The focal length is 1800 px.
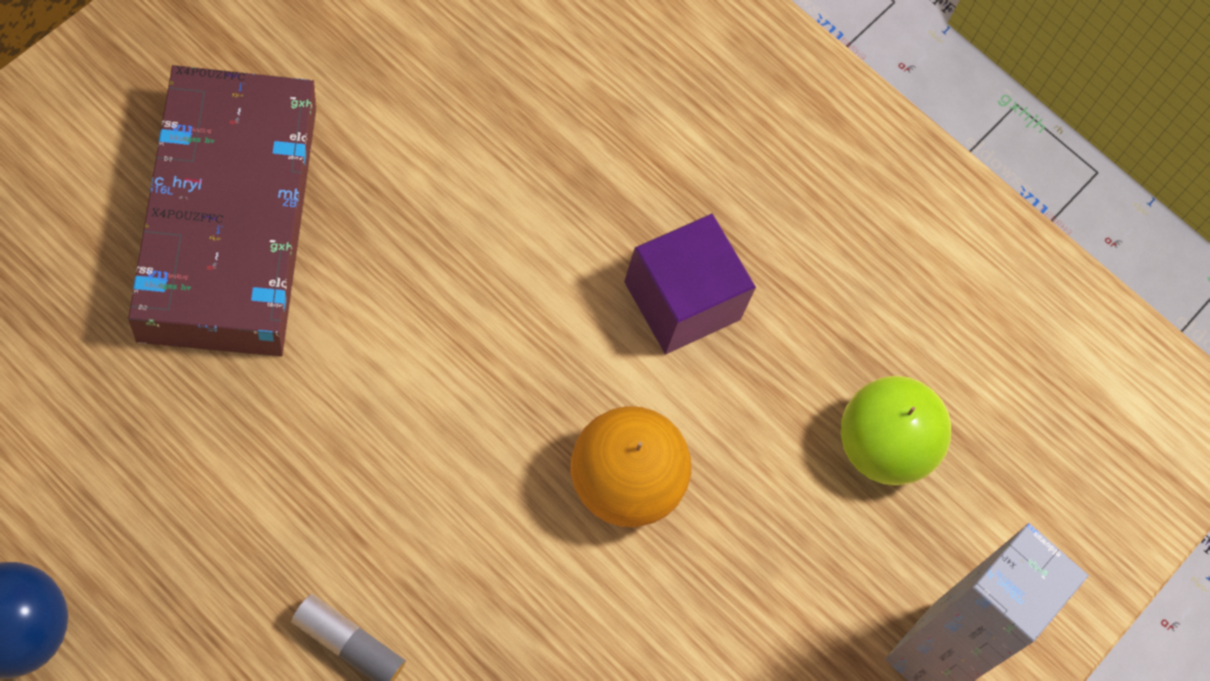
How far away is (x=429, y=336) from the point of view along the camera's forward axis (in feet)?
3.83

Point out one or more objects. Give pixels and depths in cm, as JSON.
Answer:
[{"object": "block", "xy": [688, 283], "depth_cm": 113.8}, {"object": "battery", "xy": [347, 640], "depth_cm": 106.7}]

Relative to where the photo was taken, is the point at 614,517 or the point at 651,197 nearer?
the point at 614,517

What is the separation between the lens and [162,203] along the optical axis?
1.14 m

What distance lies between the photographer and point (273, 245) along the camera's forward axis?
3.720 ft

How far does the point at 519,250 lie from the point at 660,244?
0.10m

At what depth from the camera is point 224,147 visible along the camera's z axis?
3.790ft

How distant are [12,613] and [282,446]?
0.645 ft

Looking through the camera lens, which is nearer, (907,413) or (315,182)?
(907,413)

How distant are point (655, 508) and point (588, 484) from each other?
43 millimetres

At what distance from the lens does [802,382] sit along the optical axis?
118.4cm

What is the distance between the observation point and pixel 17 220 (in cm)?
116.5

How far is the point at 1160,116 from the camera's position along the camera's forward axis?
219.1cm

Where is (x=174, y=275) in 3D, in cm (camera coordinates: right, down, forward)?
(-26.7, -4.0, 111.9)

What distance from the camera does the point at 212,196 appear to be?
3.745ft

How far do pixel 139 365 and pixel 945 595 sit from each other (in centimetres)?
52.1

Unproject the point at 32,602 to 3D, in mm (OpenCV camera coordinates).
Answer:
(-323, 147, 1015)

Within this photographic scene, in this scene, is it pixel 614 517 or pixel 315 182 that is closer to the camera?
pixel 614 517
